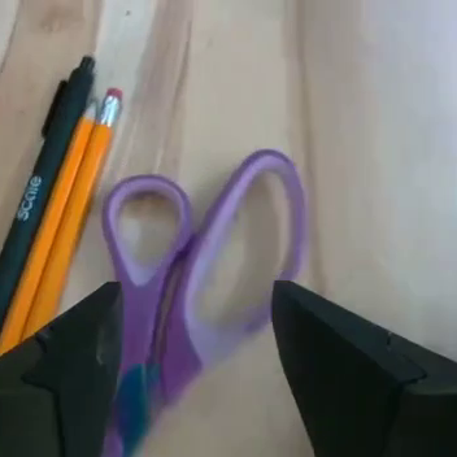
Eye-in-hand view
After turning the image a quarter turn clockwise, would the purple-handled scissors at (159, 370) sit below or above the black pen at (74, 90)? Format: JSON
Answer: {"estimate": "below"}
If a level laser beam moves downward across the image from its top, which of the purple-handled scissors at (159, 370) or the black pen at (74, 90) does it cross first? Format: JSON
Answer: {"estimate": "the black pen"}
If the gripper was sweeping leftward in the camera view to line up with the orange pencil at (46, 303) and stopped now, which describes its error, overshot or stopped short? Format: JSON
Answer: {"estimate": "stopped short"}
With a barrier placed midway between the purple-handled scissors at (159, 370) and the black pen at (74, 90), which side of it in the image, right or left, would the arm reach to grab the purple-handled scissors at (159, 370)? Format: JSON
Answer: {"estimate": "right"}
Imagine wiping the image blank with a sideways stroke beginning at the left border. Does the orange pencil at (46, 303) vanish ahead of the centre point? Format: JSON
Answer: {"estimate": "yes"}
